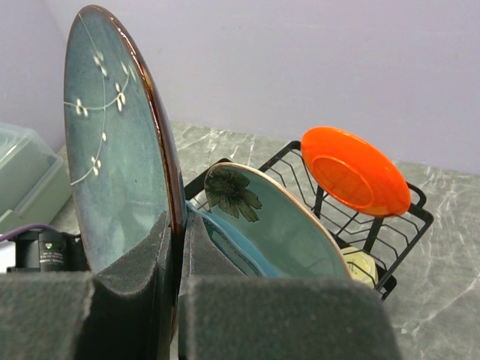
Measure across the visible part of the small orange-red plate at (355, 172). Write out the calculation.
Physical size ≈ 14.5 cm
Edges: (302, 138), (408, 208)
Size in the image = sqrt((408 - 302)^2 + (208 - 138)^2) = 127 px
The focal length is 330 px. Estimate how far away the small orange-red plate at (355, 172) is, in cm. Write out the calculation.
Depth = focal length * physical size / size in the image = 330 * 14.5 / 127 = 37.7 cm
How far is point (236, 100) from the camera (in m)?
0.820
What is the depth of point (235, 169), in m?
0.331
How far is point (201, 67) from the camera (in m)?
0.795
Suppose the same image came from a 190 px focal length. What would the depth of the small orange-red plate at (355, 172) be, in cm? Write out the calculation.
Depth = focal length * physical size / size in the image = 190 * 14.5 / 127 = 21.7 cm
